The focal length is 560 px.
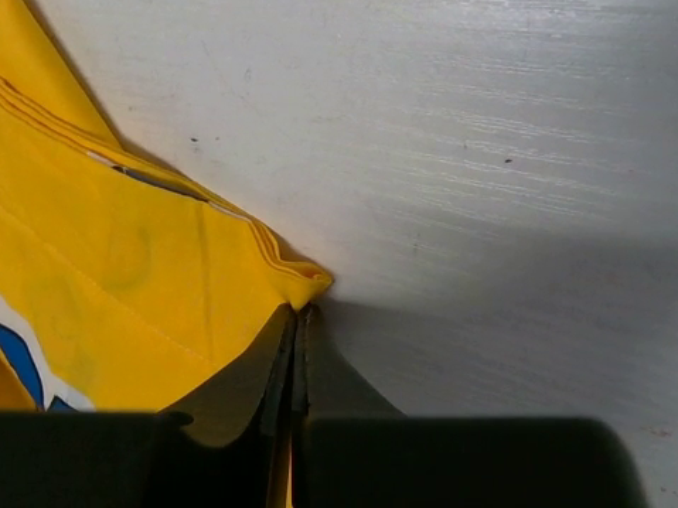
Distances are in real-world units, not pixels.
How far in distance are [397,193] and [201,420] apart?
6.7 cm

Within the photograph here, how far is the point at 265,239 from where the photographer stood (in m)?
0.14

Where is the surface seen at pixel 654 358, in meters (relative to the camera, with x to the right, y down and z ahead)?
(0.060, 0.020, 0.107)

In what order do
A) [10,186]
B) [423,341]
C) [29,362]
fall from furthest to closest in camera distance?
[29,362], [10,186], [423,341]

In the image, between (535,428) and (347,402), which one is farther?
(347,402)

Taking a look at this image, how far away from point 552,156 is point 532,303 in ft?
0.10

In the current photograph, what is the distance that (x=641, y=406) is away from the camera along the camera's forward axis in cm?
11.2

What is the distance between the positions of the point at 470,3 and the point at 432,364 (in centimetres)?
7.9

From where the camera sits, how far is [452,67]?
0.348 feet

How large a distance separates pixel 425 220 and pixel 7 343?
7.08 inches

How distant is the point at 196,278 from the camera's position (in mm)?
158

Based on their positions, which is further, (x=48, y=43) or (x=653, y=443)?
(x=48, y=43)

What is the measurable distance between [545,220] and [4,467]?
99mm

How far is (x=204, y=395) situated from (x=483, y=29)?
80 millimetres

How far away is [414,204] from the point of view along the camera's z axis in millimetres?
120

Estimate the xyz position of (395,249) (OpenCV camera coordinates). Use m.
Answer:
(0.013, -0.001, 0.126)

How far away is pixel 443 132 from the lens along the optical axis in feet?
0.37

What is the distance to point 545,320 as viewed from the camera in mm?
115

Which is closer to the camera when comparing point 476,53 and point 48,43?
point 476,53

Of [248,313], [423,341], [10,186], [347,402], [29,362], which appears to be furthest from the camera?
[29,362]

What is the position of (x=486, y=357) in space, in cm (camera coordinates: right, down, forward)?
(3.3, 2.3, 12.5)

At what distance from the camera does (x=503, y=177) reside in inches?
4.29

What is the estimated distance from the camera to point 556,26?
9.5 centimetres
